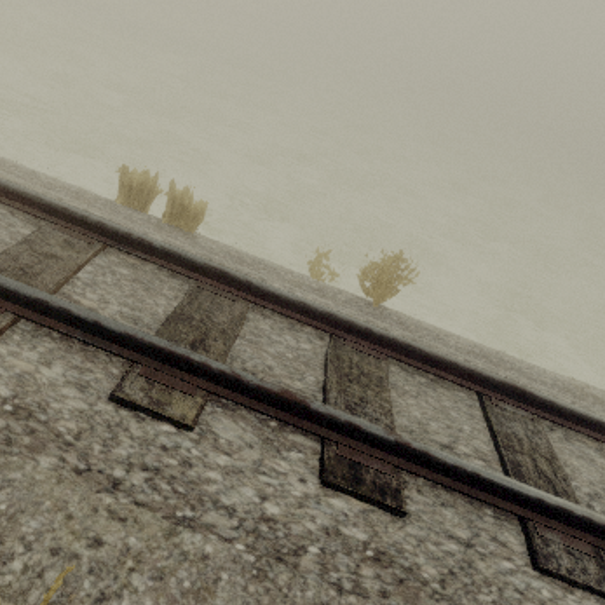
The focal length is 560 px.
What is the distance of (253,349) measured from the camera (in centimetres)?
449

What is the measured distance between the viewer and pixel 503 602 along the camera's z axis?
10.6ft

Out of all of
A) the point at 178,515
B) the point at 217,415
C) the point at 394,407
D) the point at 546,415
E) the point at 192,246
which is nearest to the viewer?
the point at 178,515

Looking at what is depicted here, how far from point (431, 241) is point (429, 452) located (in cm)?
1180

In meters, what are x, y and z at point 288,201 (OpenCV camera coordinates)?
(-0.41, -2.29, 13.48)

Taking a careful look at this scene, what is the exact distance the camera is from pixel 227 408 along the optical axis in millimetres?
3688

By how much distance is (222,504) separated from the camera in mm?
3030

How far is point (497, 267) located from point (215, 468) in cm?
1329

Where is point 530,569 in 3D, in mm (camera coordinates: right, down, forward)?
(1392, 1665, 3514)

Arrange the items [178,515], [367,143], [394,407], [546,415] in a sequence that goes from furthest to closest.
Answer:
[367,143] > [546,415] > [394,407] > [178,515]

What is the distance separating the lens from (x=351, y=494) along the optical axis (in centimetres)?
341

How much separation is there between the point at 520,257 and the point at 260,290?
13.8 meters

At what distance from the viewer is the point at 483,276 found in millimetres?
14014

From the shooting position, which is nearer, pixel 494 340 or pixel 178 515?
pixel 178 515

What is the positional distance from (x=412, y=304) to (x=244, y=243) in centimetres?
325

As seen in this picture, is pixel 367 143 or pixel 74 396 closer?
pixel 74 396

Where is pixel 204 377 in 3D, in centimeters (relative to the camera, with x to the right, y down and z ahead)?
(-67, 52, 371)

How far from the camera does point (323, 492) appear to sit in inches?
132

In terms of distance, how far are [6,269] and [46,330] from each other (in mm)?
733

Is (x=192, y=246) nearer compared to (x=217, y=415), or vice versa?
(x=217, y=415)

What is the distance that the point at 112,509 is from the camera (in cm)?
278

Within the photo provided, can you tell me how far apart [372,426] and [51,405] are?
2.07 metres

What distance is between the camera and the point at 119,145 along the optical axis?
12.4 metres
